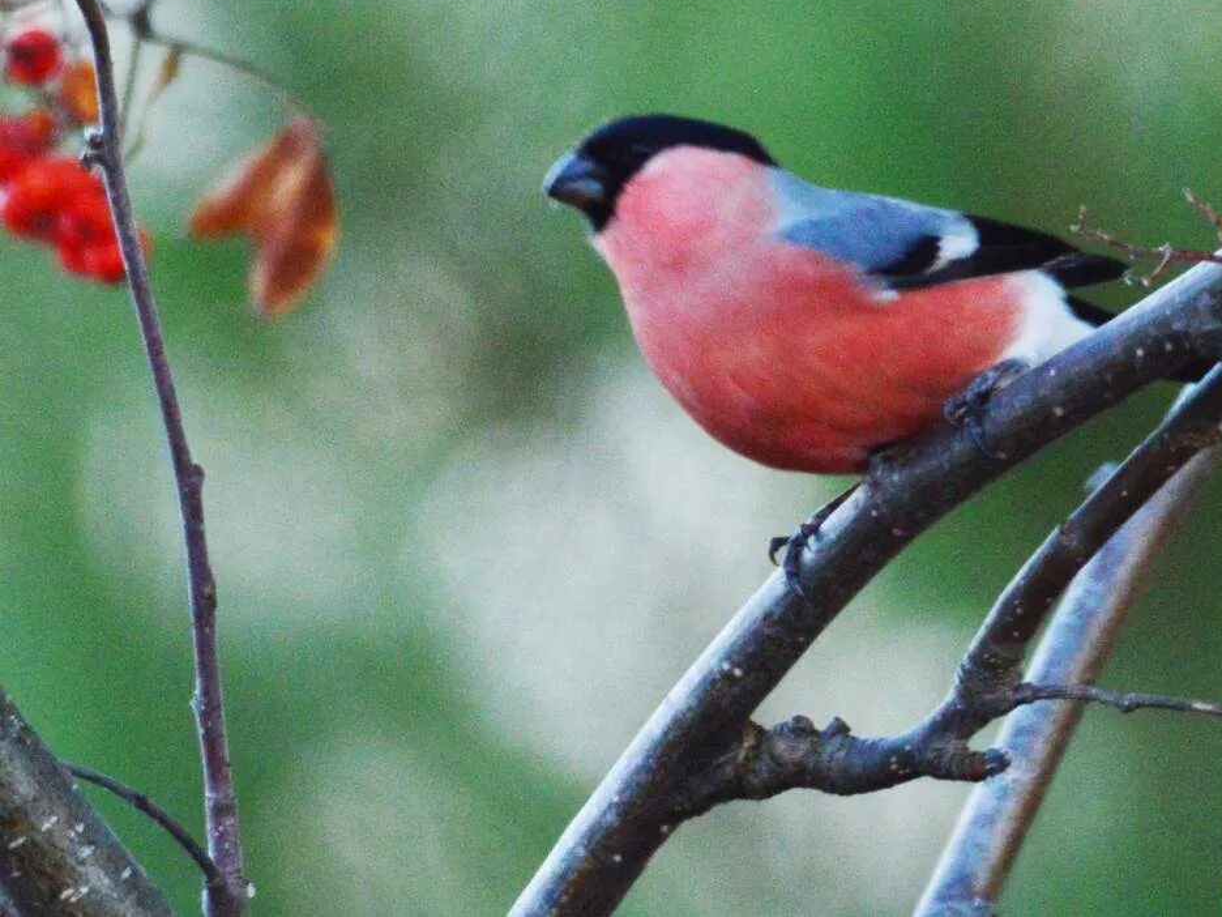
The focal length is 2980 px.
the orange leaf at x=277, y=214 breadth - 2.6 cm
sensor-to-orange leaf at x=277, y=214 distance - 54.5 cm
